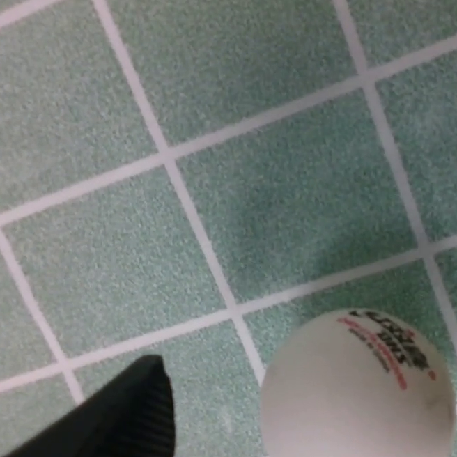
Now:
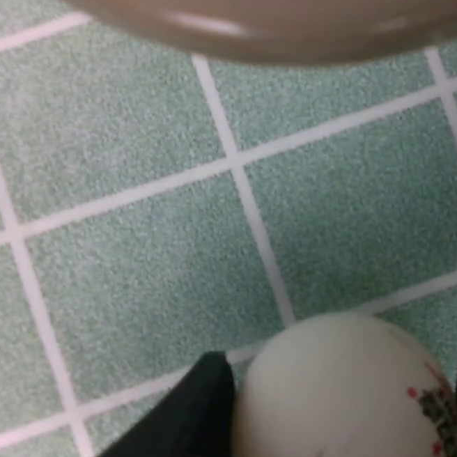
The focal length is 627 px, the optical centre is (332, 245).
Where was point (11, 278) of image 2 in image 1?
[425, 290]
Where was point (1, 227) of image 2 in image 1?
[414, 245]
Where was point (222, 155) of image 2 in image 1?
out of view
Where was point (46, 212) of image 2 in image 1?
[456, 230]
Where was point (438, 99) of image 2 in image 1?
out of view
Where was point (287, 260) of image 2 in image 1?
out of view
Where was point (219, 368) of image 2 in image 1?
on the gripper
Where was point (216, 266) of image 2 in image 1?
out of view
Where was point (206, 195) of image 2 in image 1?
out of view
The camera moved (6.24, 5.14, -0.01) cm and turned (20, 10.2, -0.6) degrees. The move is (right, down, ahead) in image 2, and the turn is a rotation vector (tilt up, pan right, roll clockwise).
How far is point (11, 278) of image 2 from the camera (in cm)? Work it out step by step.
Match in image 1: (425, 290)
Lens distortion: small
Corrected for the turn = (425, 290) rotated by (-20, -10.2, 0.6) degrees = (313, 525)
Shift in x = 313 - 11 = 302 px
Pixels from centre = 313 - 332 = -19 px
Depth = (focal length * move right - pixels from centre * move ahead) / shift = (627 * 6.24 - (-19) * (-0.01)) / 302 = (3912.48 - 0.19) / 302 = 3912.29 / 302 = 13.0 cm
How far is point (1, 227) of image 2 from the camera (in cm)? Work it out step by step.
Match in image 1: (414, 245)
Lens distortion: small
Corrected for the turn = (414, 245) rotated by (-20, -10.2, 0.6) degrees = (301, 473)
Shift in x = 301 - 1 = 300 px
Pixels from centre = 301 - 332 = -31 px
Depth = (focal length * move right - pixels from centre * move ahead) / shift = (627 * 6.24 - (-31) * (-0.01)) / 300 = (3912.48 - 0.31) / 300 = 3912.17 / 300 = 13.0 cm
